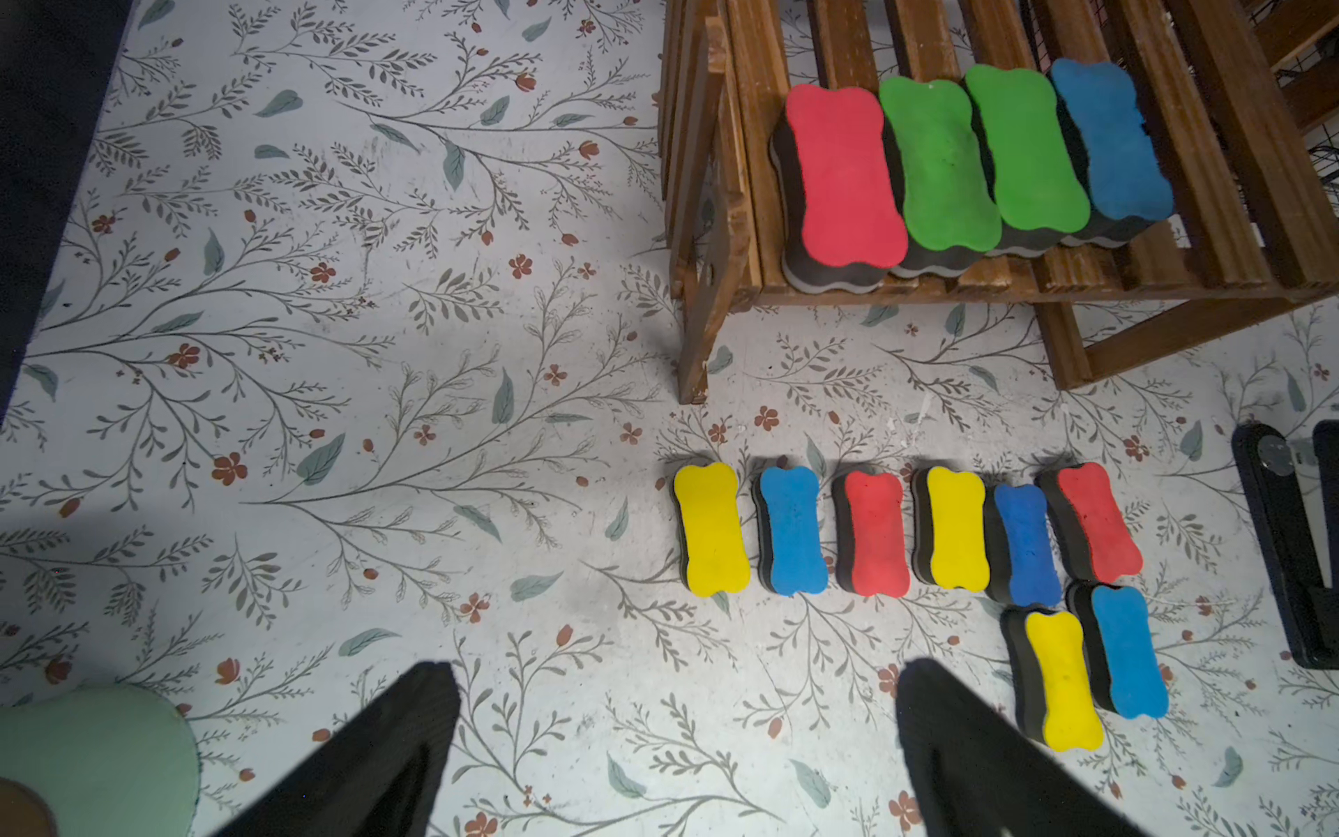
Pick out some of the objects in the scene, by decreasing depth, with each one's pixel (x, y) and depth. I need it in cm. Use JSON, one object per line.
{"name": "black plastic part", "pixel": [1075, 549], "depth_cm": 30.3}
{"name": "blue sponge eraser", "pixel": [1024, 573], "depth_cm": 29.0}
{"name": "blue sponge eraser", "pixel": [1127, 680], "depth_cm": 28.5}
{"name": "blue sponge eraser", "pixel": [793, 562], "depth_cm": 28.0}
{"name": "yellow sponge eraser", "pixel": [715, 559], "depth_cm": 27.4}
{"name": "blue sponge eraser", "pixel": [1124, 178], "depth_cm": 17.4}
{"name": "green sponge eraser", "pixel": [1038, 193], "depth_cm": 16.9}

